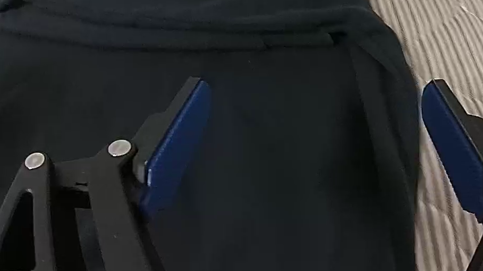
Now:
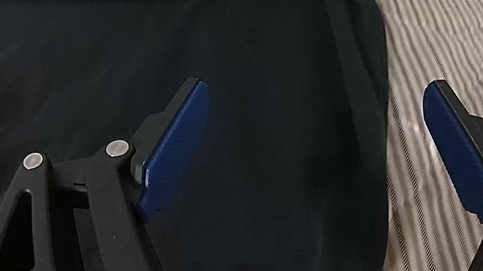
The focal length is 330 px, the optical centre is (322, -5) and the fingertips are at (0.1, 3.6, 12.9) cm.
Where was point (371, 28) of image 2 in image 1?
[404, 98]
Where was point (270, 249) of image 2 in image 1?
out of view
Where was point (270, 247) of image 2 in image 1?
out of view
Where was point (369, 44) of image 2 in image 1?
[401, 114]
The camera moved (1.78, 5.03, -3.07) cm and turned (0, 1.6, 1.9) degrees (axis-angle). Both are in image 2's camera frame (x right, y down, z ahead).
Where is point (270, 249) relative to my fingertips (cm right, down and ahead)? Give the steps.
Same point in image 1: out of view, so can't triangulate
Estimated depth ≈ 14.0 cm
Right of the camera ≈ -2.8 cm
Down from the camera ≈ 14.0 cm
From the fingertips = (right, down, depth) − fingertips = (-2.8, 14.0, 14.0) − (0.1, 3.6, 12.9) = (-2.9, 10.4, 1.1) cm
Between the fingers? no
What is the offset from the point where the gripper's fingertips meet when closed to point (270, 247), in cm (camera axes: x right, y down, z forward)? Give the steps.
Same point in image 1: out of view, so can't triangulate
Estimated depth ≈ 14.1 cm
Right of the camera ≈ -2.8 cm
Down from the camera ≈ 13.9 cm
From the fingertips = (right, down, depth) − fingertips = (-2.8, 13.9, 14.1) − (0.1, 3.6, 12.9) = (-2.9, 10.3, 1.2) cm
Between the fingers? no
